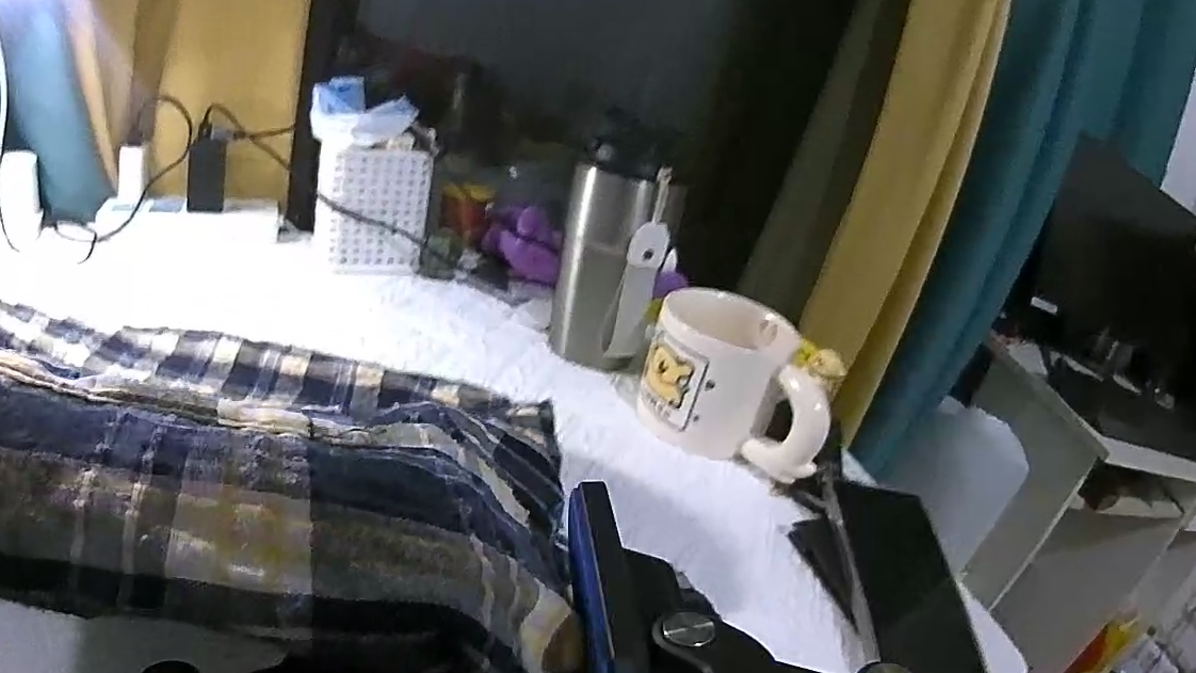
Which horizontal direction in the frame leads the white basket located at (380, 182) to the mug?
right

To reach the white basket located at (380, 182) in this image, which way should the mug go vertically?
up

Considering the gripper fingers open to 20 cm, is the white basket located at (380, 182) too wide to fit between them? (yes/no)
no

